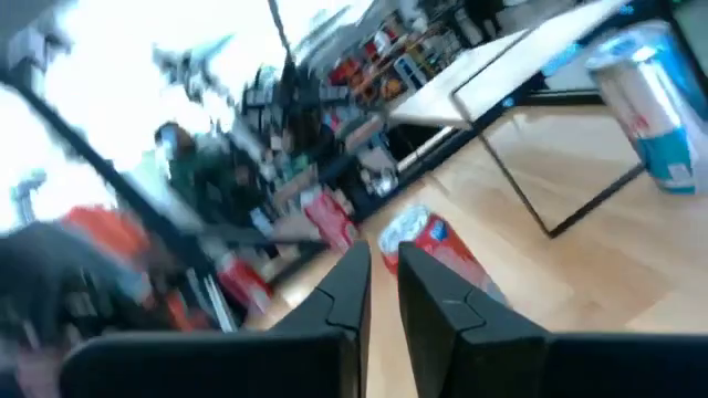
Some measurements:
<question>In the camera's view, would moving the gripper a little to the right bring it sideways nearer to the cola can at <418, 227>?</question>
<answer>Yes</answer>
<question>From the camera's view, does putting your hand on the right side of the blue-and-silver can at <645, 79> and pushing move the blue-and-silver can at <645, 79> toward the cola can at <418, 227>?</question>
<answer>Yes</answer>
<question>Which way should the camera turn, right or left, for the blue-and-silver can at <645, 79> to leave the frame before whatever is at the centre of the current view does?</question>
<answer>Left</answer>
